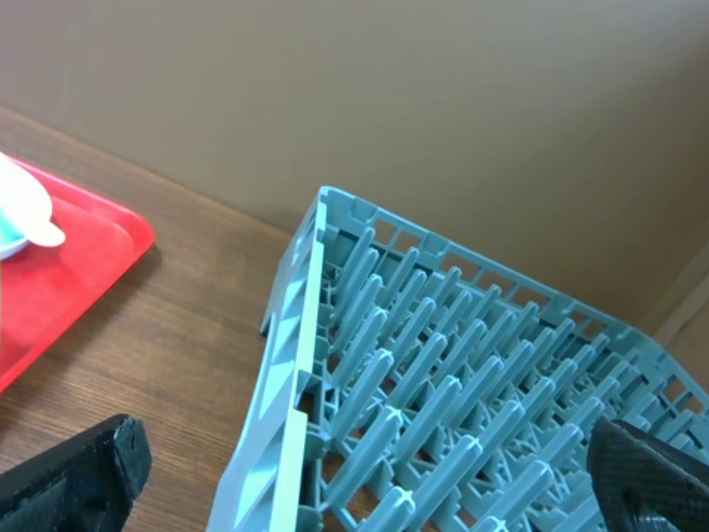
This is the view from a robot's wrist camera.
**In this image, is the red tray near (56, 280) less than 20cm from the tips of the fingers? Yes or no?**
No.

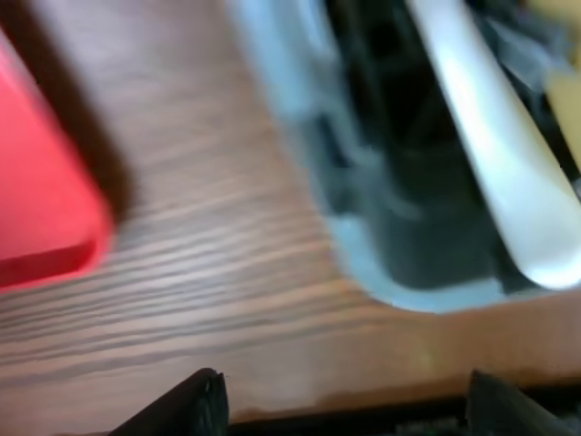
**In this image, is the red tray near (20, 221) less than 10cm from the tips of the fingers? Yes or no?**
No.

